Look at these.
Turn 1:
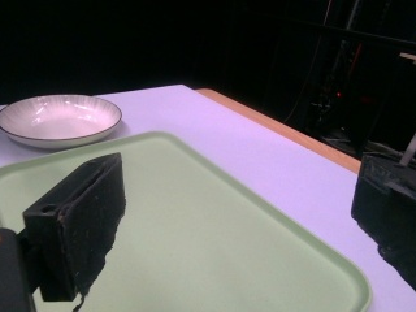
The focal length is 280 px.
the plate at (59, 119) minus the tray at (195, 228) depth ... 19 cm
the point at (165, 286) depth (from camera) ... 25 cm
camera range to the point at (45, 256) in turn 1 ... 7 cm
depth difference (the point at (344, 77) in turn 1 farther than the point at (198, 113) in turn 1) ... 137 cm
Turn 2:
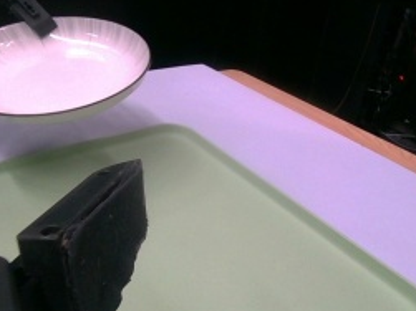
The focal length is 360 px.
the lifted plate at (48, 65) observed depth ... 43 cm
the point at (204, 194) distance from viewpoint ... 38 cm
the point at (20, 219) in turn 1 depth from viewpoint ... 30 cm
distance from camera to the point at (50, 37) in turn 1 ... 83 cm
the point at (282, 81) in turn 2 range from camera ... 176 cm
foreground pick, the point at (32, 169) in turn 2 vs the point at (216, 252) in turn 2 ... The point at (216, 252) in turn 2
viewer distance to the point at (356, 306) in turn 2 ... 27 cm
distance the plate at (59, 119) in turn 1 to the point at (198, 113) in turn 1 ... 27 cm
